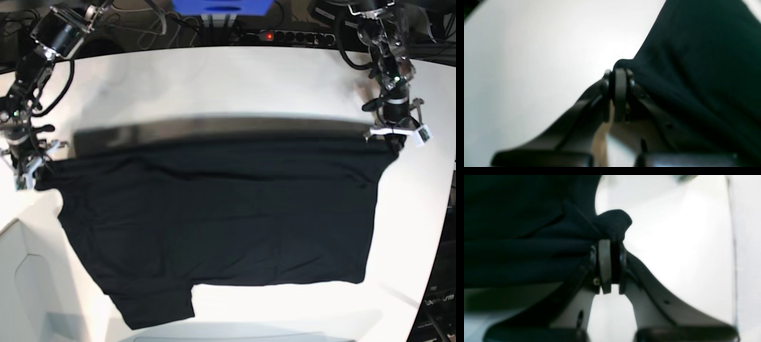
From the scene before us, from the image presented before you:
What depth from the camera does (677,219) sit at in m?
0.226

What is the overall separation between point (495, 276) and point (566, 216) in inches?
3.76

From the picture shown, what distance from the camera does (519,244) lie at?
13.3 centimetres

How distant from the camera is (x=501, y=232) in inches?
5.22

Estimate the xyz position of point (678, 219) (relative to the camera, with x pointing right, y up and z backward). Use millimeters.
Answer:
(117, 69, -227)

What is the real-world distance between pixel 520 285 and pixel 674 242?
23.2cm

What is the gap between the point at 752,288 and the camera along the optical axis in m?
0.272

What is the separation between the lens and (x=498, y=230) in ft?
0.433

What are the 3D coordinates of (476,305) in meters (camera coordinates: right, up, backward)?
(-0.140, -0.048, -0.127)

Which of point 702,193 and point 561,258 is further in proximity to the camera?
point 702,193

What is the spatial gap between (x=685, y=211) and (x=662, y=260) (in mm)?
105

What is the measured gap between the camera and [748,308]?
266mm

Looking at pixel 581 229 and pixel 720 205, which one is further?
pixel 720 205

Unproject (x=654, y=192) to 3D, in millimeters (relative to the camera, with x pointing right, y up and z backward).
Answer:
(72, 113, -217)

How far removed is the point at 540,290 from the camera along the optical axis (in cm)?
14.2

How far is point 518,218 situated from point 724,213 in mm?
363

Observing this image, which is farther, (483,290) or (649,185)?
(649,185)

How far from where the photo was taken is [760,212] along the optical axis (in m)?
0.296

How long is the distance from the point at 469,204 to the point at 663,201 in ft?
0.839

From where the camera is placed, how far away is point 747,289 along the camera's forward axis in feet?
0.876
